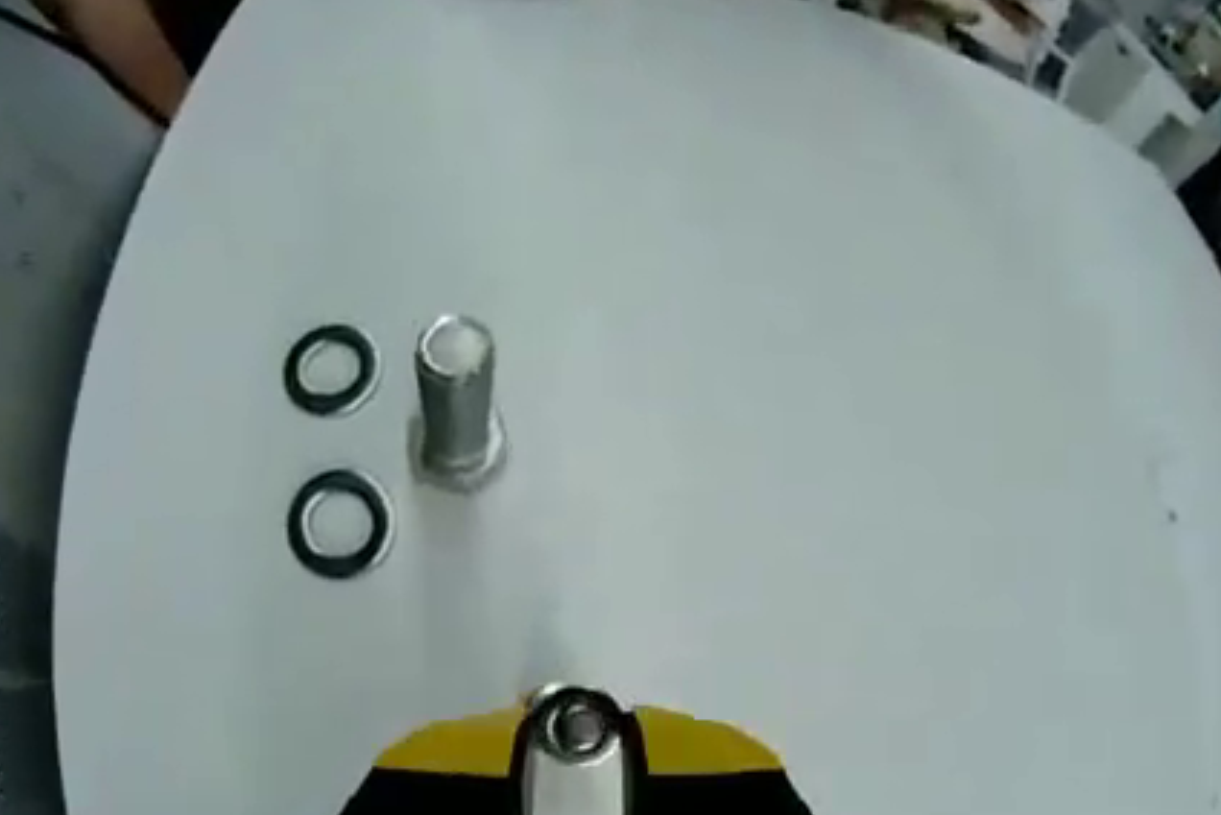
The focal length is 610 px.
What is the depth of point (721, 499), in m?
0.210
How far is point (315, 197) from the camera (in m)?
0.241
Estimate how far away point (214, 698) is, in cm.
16.1
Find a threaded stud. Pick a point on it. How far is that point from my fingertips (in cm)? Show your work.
Where the fingertips would meet: pixel (605, 695), depth ≈ 12.8 cm
Threaded stud: pixel (456, 398), depth ≈ 14.8 cm
Ahead = object depth − fingertip depth = 14.8 − 12.8 = 2.0 cm
Right of the fingertips ≈ -3.5 cm
Down from the fingertips ≈ -6.7 cm
Distance = √(ahead² + right² + down²) = √(2.0² + (-3.5)² + (-6.7)²) = 7.8 cm
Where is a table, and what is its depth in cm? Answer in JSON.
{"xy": [885, 329], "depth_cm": 25.4}
